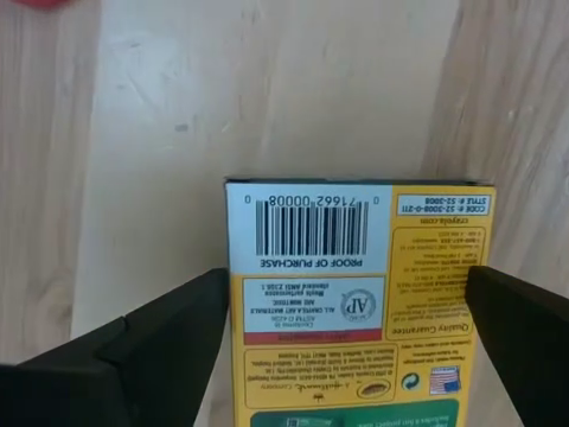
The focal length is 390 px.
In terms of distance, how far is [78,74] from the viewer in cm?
9.8

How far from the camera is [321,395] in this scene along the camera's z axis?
10.5cm

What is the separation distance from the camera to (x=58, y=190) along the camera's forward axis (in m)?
0.10

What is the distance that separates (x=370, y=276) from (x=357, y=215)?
17 mm

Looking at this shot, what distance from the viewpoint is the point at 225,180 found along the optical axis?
10.3cm

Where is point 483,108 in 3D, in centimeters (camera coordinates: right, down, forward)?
(5.3, -2.8, 9.8)

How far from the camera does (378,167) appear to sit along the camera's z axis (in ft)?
0.34

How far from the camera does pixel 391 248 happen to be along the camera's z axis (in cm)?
9.6

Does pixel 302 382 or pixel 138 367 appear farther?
pixel 302 382

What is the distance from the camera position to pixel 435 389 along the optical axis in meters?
0.11

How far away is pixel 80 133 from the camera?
0.331ft

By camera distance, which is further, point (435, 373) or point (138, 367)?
point (435, 373)

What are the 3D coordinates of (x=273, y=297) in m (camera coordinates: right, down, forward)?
(-0.003, 0.021, 0.099)

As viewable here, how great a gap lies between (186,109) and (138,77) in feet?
0.04

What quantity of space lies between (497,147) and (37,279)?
0.429 ft

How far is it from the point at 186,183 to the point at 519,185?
9.2cm

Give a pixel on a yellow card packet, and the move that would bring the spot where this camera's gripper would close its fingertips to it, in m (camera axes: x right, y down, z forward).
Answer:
[351, 256], offset (-0.003, -0.009, -0.012)
